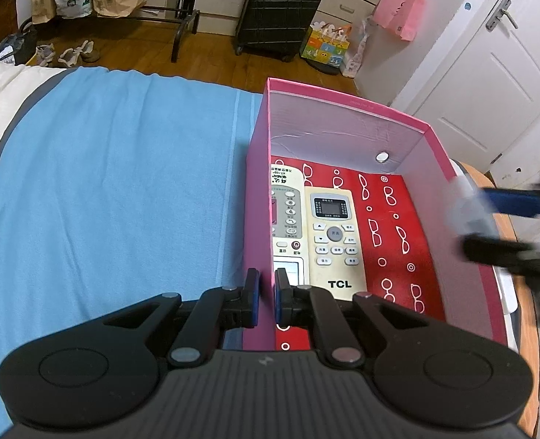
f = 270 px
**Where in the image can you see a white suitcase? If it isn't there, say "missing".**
missing

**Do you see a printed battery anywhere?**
no

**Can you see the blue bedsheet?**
yes

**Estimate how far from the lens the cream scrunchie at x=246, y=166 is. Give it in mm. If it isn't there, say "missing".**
missing

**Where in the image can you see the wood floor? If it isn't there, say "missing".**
x=208, y=70

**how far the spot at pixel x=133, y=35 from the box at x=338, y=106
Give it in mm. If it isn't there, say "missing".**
1458 millimeters

